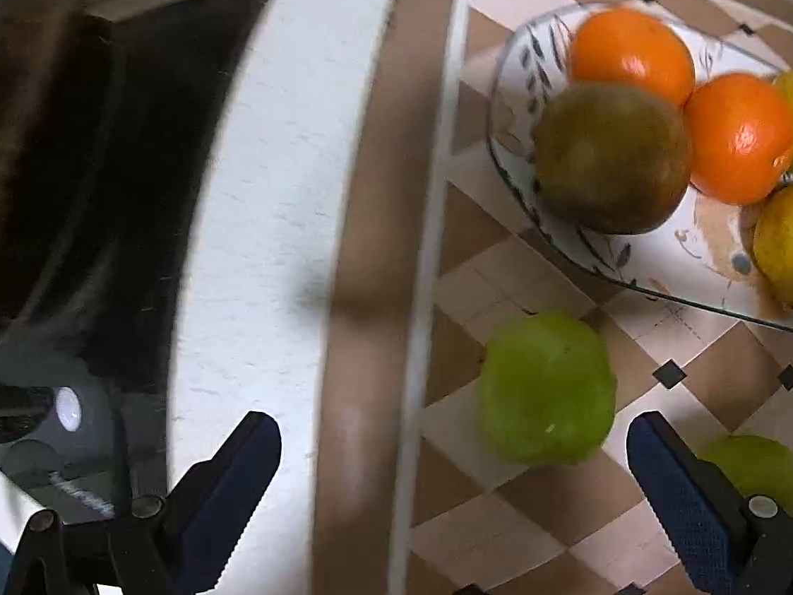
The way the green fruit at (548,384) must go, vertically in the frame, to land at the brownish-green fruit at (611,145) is up.
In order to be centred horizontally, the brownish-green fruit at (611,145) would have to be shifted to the left.
